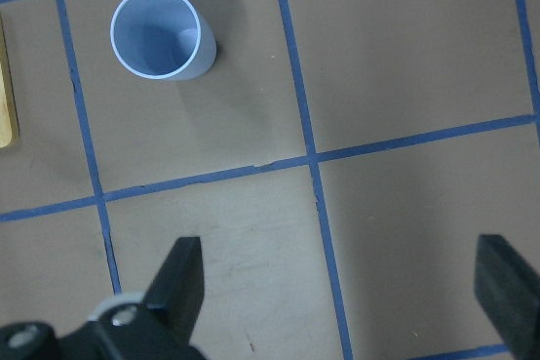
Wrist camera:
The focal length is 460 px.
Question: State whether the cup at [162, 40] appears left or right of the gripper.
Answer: left

